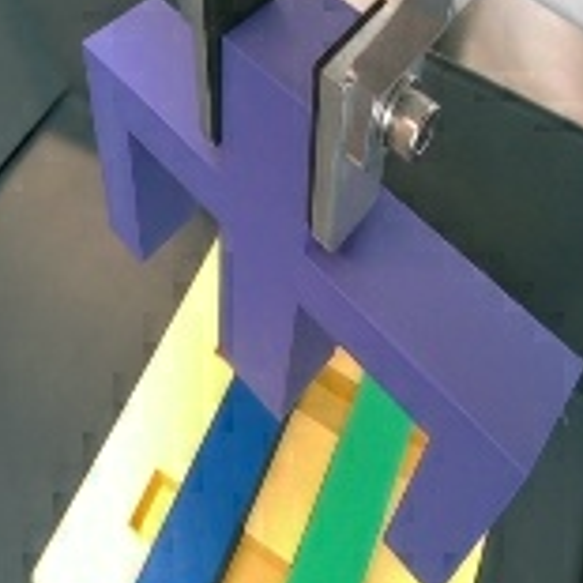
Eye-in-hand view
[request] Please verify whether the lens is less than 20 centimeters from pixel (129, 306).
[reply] no
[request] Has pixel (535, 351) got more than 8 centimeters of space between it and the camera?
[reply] yes
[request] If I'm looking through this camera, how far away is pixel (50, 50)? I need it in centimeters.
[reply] 55.2 centimeters
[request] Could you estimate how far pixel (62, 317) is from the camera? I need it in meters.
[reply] 0.467 meters
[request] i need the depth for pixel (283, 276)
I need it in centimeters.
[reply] 15.3 centimeters
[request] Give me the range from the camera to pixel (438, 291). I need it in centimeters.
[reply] 14.1 centimeters
